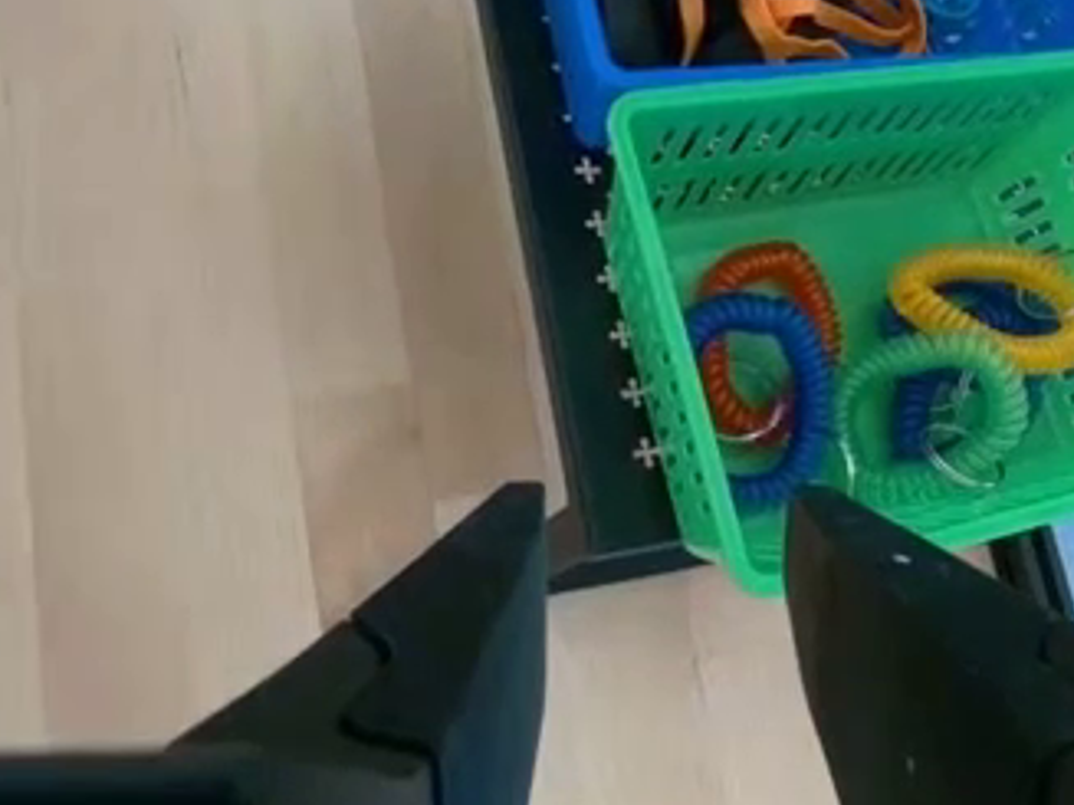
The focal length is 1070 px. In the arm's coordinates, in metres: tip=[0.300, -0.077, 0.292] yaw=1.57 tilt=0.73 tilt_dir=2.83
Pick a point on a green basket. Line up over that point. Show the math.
Green basket: at (881, 162)
Spot straight below the gripper: (396, 658)
Gap right in the picture ≈ 0.112 m
Gap up in the picture ≈ 0.128 m
Picture right, in the arm's axes = (cos(yaw), sin(yaw)) = (cos(1.57), sin(1.57)) = (0.001, 1.000)
Picture up, in the arm's axes = (-sin(yaw), cos(yaw)) = (-1.000, 0.001)
Move = gap right · picture right + gap up · picture up = 0.112 · (0.001, 1.000) + 0.128 · (-1.000, 0.001) = (-0.128, 0.112) m
Goal = tip + move = (0.300, -0.077) + (-0.128, 0.112) = (0.172, 0.035) m
Length of the move = √((-0.128)² + 0.112²) = 0.170 m
Lined up before moving (within 0.02 m)? 0.170 ≥ 0.02, so no
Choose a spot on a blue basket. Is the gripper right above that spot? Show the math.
Blue basket: at (1039, 8)
Spot straight below the gripper: (396, 658)
Gap right in the picture ≈ 0.152 m
Gap up in the picture ≈ 0.170 m
Picture right, in the arm's axes = (cos(yaw), sin(yaw)) = (cos(1.57), sin(1.57)) = (0.001, 1.000)
Picture up, in the arm's axes = (-sin(yaw), cos(yaw)) = (-1.000, 0.001)
Move = gap right · picture right + gap up · picture up = 0.152 · (0.001, 1.000) + 0.170 · (-1.000, 0.001) = (-0.170, 0.152) m
Goal = tip + move = (0.300, -0.077) + (-0.170, 0.152) = (0.130, 0.075) m
Length of the move = √((-0.170)² + 0.152²) = 0.228 m
Lined up (within 0.02 m)? 0.228 ≥ 0.02, so no
